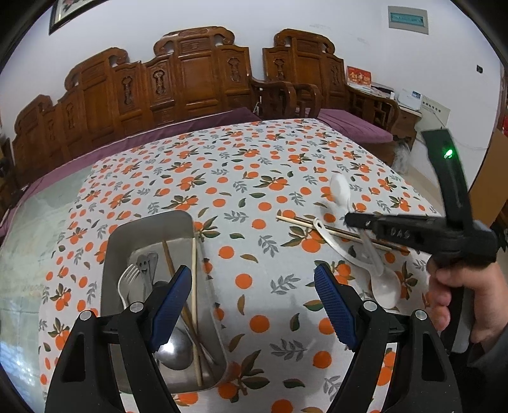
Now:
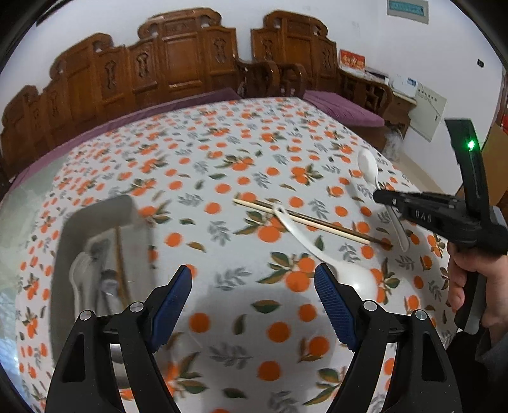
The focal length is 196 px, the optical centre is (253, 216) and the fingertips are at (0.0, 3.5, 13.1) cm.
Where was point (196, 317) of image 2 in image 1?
[256, 319]
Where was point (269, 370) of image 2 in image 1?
[322, 359]
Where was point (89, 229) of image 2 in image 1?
[134, 243]
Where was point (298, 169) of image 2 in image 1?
[327, 188]
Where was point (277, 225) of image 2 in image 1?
[316, 238]
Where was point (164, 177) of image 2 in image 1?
[205, 194]
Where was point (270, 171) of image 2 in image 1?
[303, 191]
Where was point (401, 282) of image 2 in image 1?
[418, 281]
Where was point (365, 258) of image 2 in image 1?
[389, 262]
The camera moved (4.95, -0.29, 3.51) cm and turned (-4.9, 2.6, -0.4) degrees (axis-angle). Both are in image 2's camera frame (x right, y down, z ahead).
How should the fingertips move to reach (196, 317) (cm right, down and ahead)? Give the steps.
Match in image 1: (256, 319)
Lens distortion: too large to triangulate
Depth: about 16.8 cm
Right of the camera: about -5.6 cm
Down from the camera: about 10.0 cm
Offset = (right, down, depth) - fingertips = (-5.6, 10.0, 16.8) - (0.0, 3.5, 13.1) = (-5.6, 6.5, 3.7) cm
Between the fingers? no
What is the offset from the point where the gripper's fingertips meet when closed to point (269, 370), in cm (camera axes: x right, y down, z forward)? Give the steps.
Match in image 1: (322, 359)
Lens distortion: too large to triangulate
Depth: about 13.6 cm
Right of the camera: about 1.4 cm
Down from the camera: about 14.0 cm
Offset = (right, down, depth) - fingertips = (1.4, 14.0, 13.6) - (0.0, 3.5, 13.1) = (1.4, 10.5, 0.5) cm
Between the fingers? no
